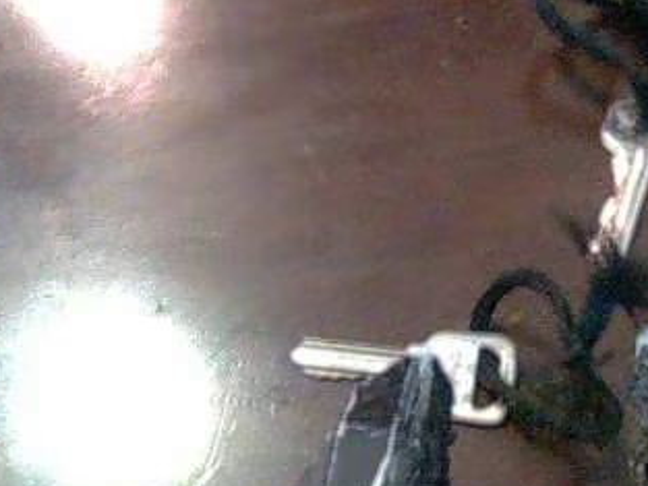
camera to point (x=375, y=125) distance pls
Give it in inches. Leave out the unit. 8.2
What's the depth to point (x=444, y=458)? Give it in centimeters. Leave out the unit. 10.0
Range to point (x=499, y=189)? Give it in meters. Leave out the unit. 0.191
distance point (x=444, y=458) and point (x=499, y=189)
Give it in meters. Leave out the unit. 0.103
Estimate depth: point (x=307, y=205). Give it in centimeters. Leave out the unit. 19.6
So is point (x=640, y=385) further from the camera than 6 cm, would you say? Yes
